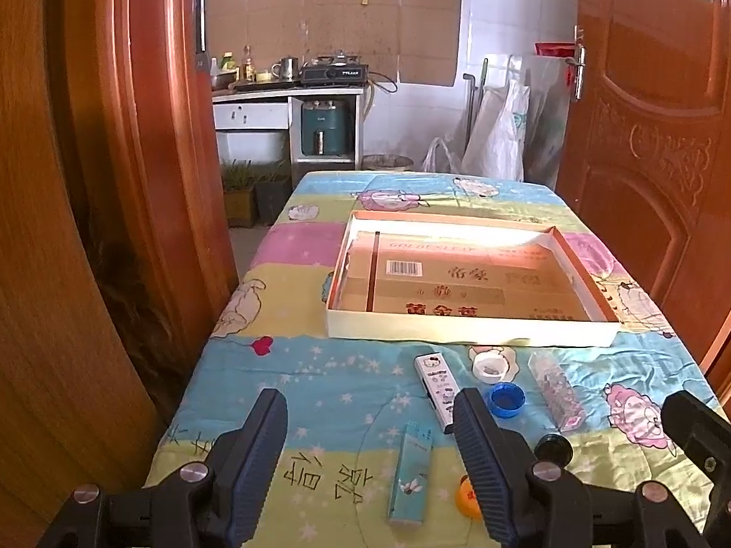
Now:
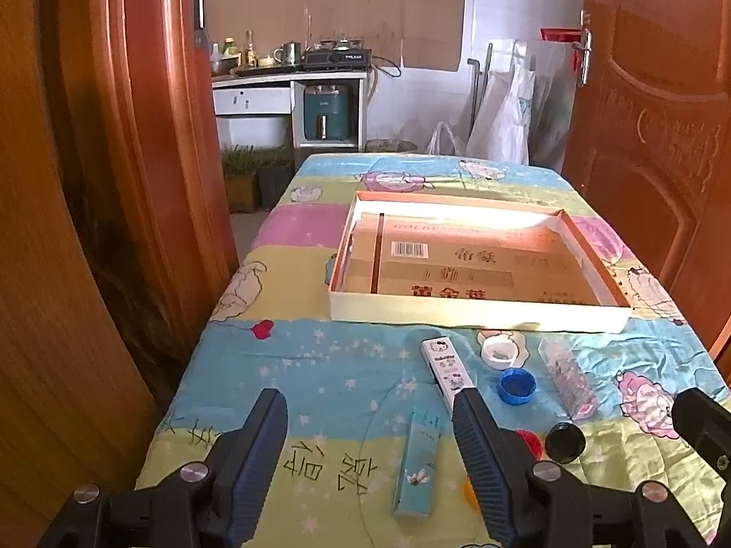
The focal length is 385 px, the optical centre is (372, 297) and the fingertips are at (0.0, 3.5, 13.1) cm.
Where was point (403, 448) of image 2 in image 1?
[396, 459]
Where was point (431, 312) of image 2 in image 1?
[424, 329]
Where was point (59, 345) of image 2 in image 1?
[67, 359]
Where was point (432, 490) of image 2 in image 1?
[425, 499]
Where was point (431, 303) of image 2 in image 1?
[424, 320]
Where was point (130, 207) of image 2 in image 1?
[133, 227]
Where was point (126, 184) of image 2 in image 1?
[130, 204]
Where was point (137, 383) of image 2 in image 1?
[140, 396]
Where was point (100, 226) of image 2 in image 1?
[105, 248]
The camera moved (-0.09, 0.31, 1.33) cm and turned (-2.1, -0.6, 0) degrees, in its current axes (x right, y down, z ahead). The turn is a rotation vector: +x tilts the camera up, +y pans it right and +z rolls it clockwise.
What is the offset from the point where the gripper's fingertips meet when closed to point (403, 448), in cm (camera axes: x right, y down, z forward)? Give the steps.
Match in image 1: (396, 459)
Lens distortion: small
Without the rotation = (396, 459) rotated by (2.1, 0.6, 0) degrees = (400, 443)
Parallax in y = 443 - 448 = -5 px, too small to triangulate
Depth by eye: about 24.9 cm
Right of the camera: about 2.1 cm
Down from the camera: about 10.3 cm
Offset = (right, down, depth) - fingertips = (2.1, 10.3, 24.9) - (0.0, 3.5, 13.1) = (2.1, 6.8, 11.8) cm
Is that point where the fingertips would close? no
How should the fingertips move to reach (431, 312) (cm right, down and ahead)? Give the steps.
Match in image 1: (424, 329)
Lens distortion: small
Without the rotation = (424, 329) rotated by (2.1, 0.6, 0) degrees = (428, 315)
Parallax in x = 428 - 431 = -3 px, too small to triangulate
Depth by eye: about 33.6 cm
Right of the camera = (x - centre x) * depth / focal length = (431 - 372) * 33.6 / 385 = 5.1 cm
Down from the camera = (y - centre y) * depth / focal length = (312 - 297) * 33.6 / 385 = 1.3 cm
Offset = (right, down, depth) - fingertips = (5.1, 1.3, 33.6) - (0.0, 3.5, 13.1) = (5.1, -2.2, 20.5) cm
Is that point where the fingertips would close? no
